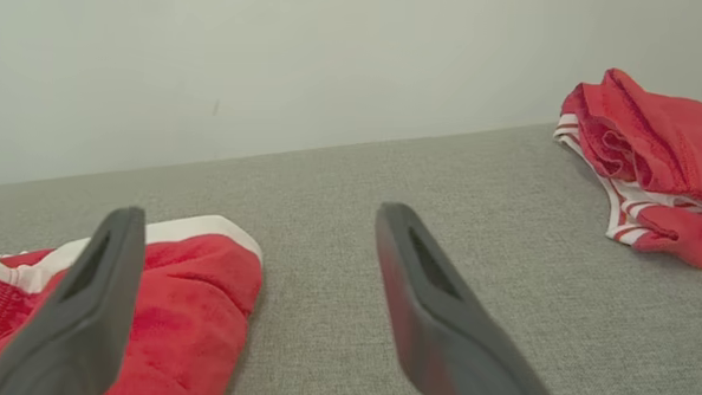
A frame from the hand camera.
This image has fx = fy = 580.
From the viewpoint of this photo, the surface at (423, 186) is 0.39 m away.
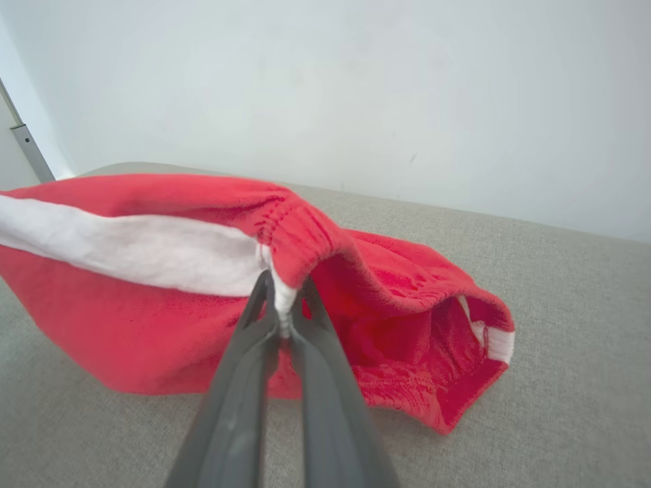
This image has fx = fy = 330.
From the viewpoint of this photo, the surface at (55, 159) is 1.10 m away.
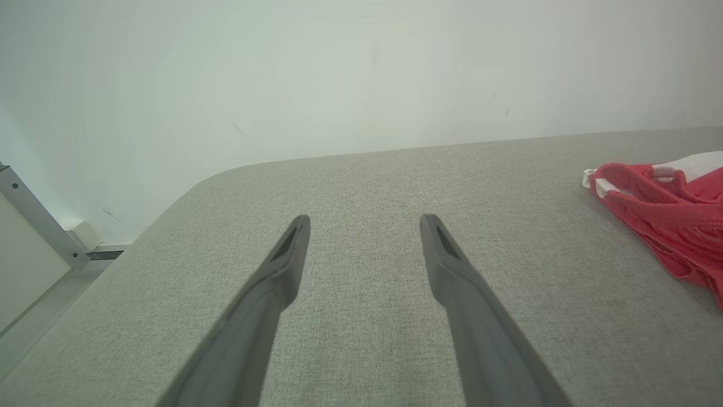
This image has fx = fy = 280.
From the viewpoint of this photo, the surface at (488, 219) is 0.26 m away.
